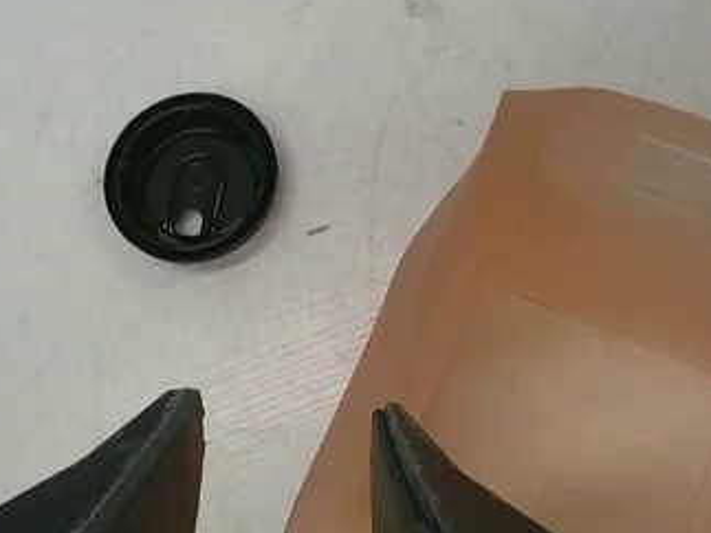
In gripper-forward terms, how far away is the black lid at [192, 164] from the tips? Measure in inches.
Still 10.5in.
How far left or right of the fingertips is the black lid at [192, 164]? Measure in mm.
From here, 62mm to the left.
